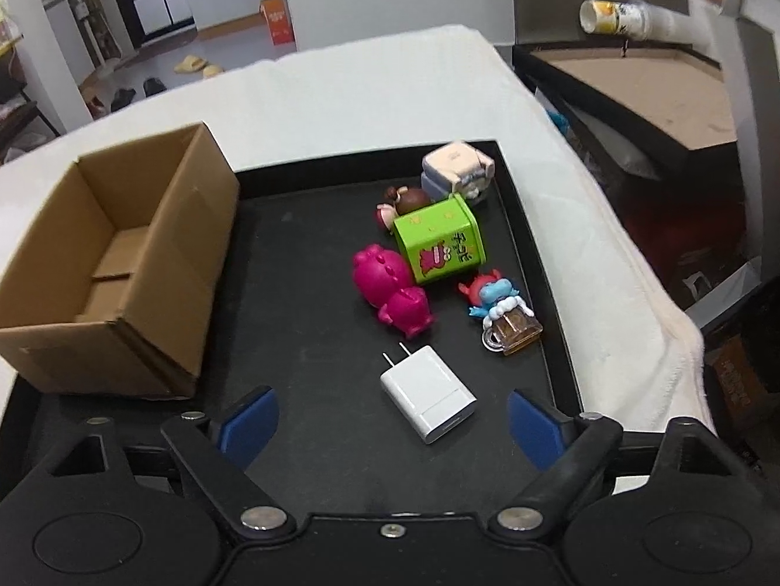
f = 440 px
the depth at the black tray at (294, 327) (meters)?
Roughly 0.303 meters.

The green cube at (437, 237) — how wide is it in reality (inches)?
Roughly 2.1 inches.

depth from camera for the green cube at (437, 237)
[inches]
Roughly 11.0 inches.

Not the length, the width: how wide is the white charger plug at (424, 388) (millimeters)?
Roughly 37 millimeters.

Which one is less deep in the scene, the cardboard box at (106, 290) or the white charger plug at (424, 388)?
The white charger plug.

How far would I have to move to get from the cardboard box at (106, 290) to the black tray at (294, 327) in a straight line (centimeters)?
Roughly 19.5 centimeters.

